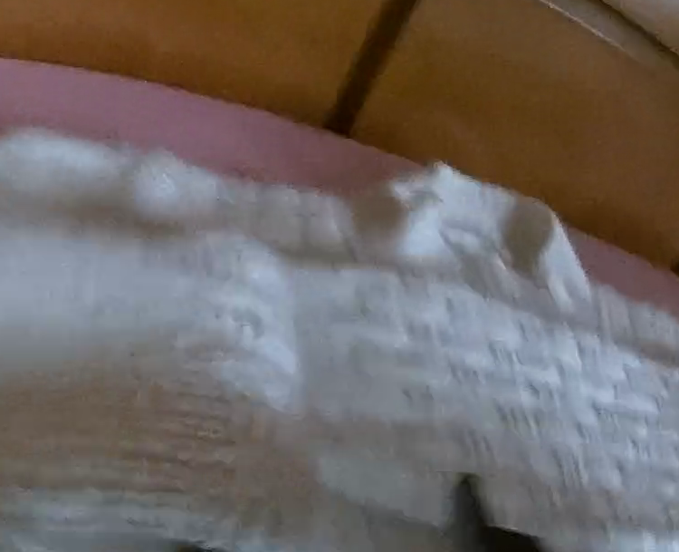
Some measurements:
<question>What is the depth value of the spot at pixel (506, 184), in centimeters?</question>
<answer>approximately 47.9 centimeters</answer>
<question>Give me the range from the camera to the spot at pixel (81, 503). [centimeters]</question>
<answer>approximately 10.8 centimeters</answer>
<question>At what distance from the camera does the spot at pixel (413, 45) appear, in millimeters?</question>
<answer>approximately 388 millimeters</answer>
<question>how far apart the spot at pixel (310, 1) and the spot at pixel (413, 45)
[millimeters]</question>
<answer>approximately 81 millimeters</answer>
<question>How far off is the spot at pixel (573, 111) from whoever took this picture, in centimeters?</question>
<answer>approximately 42.8 centimeters</answer>
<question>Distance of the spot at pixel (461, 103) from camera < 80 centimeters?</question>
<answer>yep</answer>
